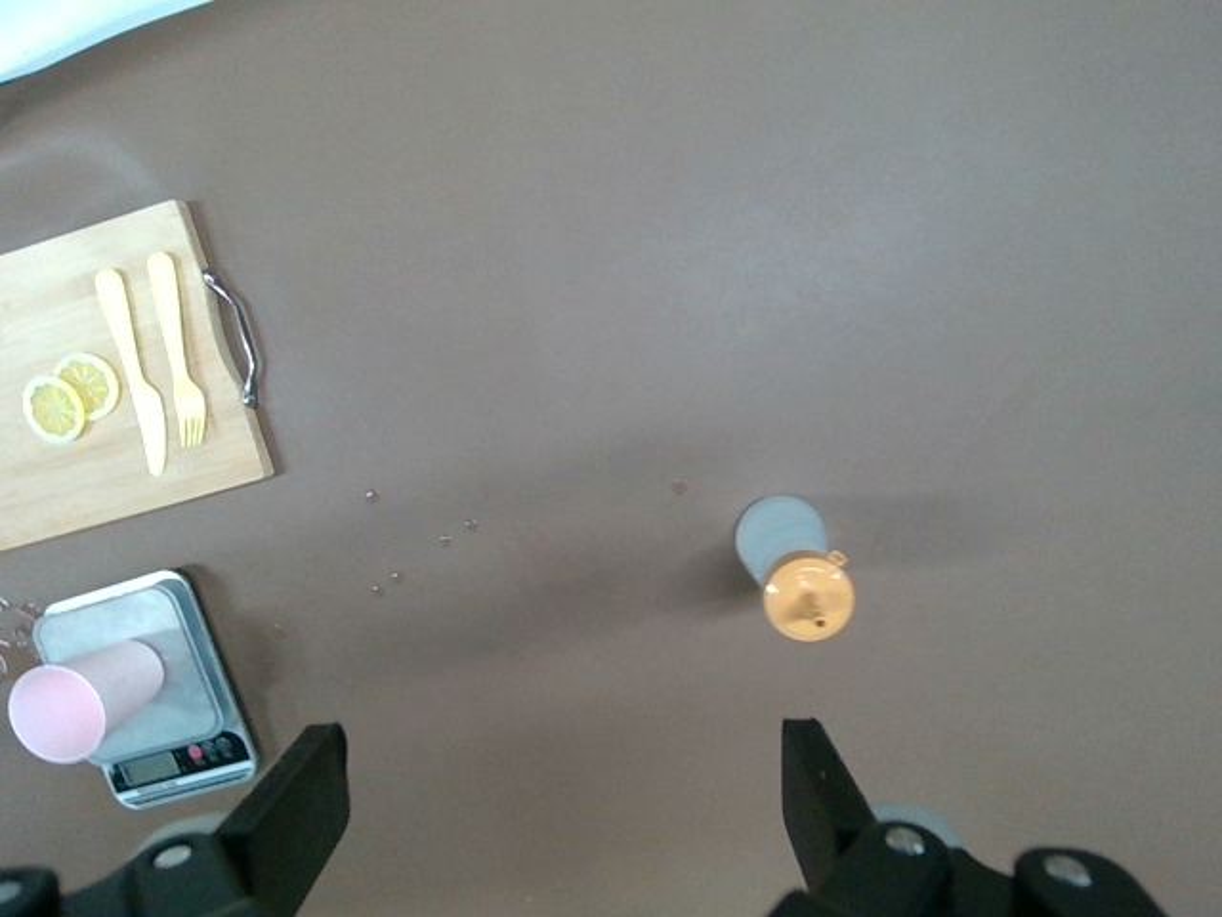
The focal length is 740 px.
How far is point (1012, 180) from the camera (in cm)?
54.4
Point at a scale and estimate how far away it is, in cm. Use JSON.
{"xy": [188, 746], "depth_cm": 65.6}
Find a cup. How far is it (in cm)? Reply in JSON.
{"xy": [65, 705], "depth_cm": 54.8}
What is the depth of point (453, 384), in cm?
61.1
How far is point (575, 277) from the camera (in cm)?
58.8
